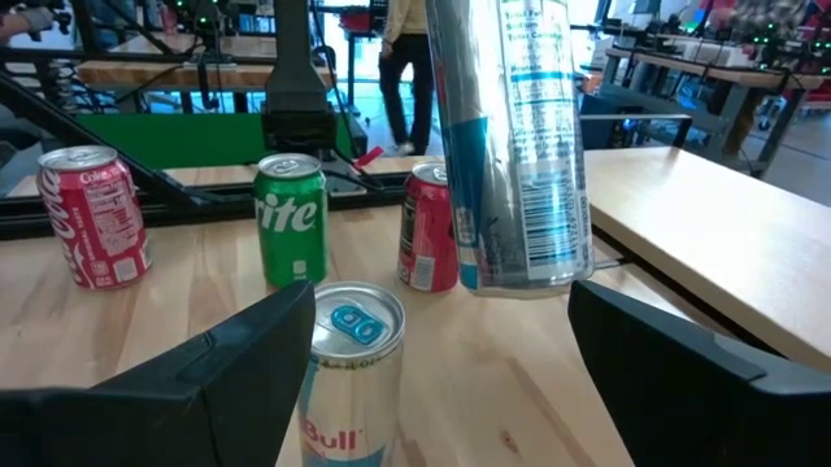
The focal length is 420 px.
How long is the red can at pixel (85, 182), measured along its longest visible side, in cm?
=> I'd say 13 cm.
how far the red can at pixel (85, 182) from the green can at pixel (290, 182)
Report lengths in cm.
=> 16 cm
